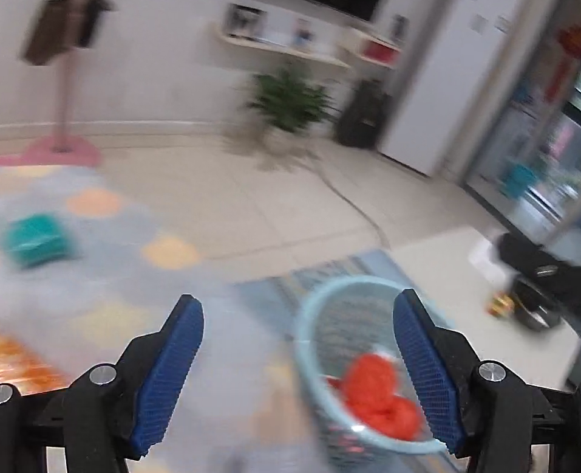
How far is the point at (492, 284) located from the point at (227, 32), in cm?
About 160.7 cm.
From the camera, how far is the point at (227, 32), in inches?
About 63.9 in.
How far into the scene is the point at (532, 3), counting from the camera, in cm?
About 195.7 cm.
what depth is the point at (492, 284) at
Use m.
About 1.110 m.
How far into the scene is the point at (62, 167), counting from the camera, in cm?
About 32.9 cm.
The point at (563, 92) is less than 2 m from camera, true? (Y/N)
N.
